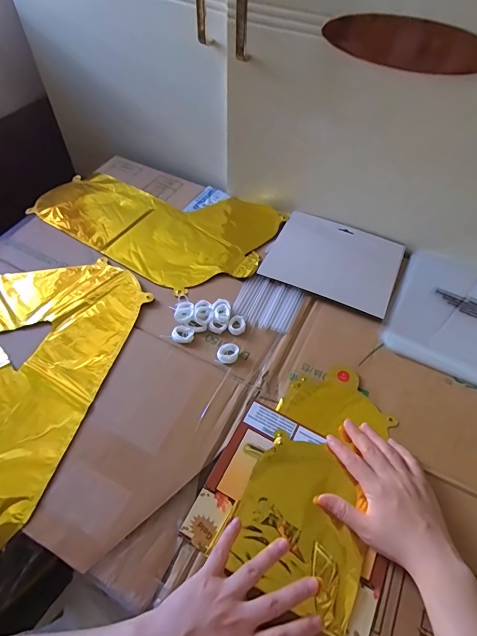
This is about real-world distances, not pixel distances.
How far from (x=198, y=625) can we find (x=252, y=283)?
404mm

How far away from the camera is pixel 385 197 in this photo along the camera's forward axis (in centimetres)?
66.7

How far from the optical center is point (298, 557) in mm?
375

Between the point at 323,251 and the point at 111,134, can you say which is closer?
the point at 323,251

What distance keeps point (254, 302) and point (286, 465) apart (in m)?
0.230

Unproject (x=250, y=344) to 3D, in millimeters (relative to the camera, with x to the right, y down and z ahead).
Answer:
(17, 36, 514)

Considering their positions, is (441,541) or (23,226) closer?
(441,541)

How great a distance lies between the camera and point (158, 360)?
49.0cm

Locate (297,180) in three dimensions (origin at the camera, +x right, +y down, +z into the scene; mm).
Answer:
(103, -239, 662)

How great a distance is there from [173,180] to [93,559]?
0.618 meters

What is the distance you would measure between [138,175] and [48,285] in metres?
0.306

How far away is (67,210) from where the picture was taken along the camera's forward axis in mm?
667

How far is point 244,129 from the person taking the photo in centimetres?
60.6

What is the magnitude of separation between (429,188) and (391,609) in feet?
1.980

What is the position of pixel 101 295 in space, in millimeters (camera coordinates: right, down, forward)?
(-195, -33, 543)

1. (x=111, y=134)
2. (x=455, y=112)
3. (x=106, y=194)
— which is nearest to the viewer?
(x=455, y=112)

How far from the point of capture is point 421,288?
577 millimetres

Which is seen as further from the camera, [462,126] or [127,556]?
[462,126]

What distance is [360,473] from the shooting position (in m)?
0.392

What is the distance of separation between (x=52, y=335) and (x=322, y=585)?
0.427 meters

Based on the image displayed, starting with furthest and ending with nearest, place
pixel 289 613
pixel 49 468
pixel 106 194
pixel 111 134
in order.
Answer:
pixel 111 134 > pixel 106 194 > pixel 49 468 > pixel 289 613

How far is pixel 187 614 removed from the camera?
32.4 centimetres

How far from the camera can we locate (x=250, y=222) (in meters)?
0.661
